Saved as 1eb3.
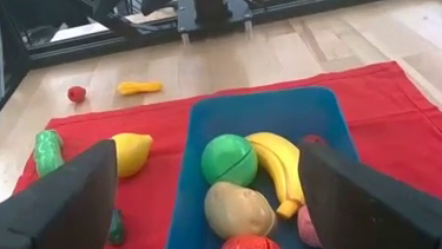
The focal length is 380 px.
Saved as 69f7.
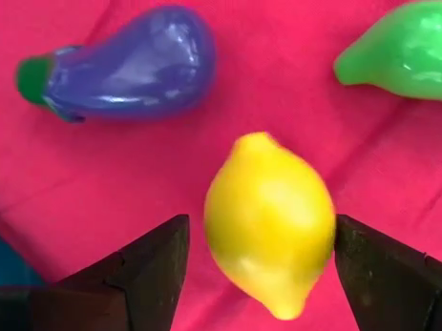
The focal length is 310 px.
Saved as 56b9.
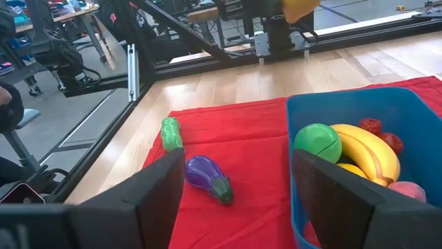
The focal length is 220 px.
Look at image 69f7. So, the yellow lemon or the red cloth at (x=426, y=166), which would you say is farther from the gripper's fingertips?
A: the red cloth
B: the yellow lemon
A
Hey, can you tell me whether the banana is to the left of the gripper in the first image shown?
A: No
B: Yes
A
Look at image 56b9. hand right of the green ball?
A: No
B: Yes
A
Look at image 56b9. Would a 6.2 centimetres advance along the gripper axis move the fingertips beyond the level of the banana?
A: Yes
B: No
B
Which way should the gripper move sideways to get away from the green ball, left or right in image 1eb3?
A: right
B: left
B
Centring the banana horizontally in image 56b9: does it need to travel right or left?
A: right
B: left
B
